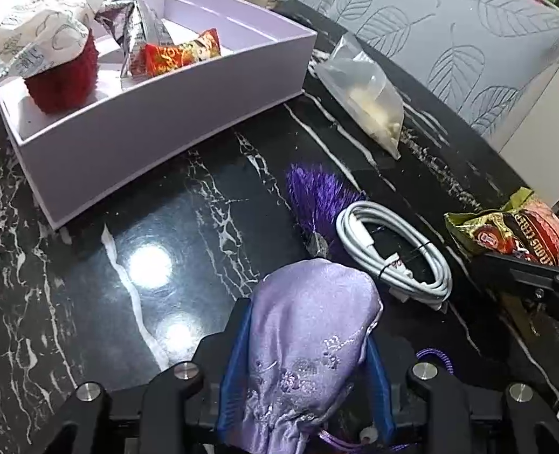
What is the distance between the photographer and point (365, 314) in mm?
97

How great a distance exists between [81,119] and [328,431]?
0.580ft

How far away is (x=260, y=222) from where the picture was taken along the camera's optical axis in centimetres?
18.2

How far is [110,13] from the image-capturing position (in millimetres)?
214

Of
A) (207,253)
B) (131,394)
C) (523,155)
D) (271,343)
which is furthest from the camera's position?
(523,155)

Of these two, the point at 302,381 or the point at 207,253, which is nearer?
the point at 302,381

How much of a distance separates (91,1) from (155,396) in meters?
0.250

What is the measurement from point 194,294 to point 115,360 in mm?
49

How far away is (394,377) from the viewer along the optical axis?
76 mm

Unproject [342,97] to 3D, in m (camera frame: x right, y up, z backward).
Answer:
(0.043, 0.091, -0.216)

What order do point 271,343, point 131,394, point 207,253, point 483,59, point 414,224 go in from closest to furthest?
point 131,394, point 271,343, point 207,253, point 414,224, point 483,59

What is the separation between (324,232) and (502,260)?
0.308ft

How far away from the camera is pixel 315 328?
96 millimetres

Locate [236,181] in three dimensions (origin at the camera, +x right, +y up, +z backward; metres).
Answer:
(-0.026, 0.027, -0.196)

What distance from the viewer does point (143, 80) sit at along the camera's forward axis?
0.227 meters

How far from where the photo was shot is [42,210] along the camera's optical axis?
157 millimetres

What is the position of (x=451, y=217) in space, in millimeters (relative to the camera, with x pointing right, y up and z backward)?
(85, 5, -147)

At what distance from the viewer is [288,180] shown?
0.203 meters

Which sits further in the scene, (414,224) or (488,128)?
(488,128)

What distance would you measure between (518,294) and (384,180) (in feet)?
0.413

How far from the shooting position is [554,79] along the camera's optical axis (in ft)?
3.129

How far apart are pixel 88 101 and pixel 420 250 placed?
25.9cm

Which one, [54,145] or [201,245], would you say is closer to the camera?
[54,145]
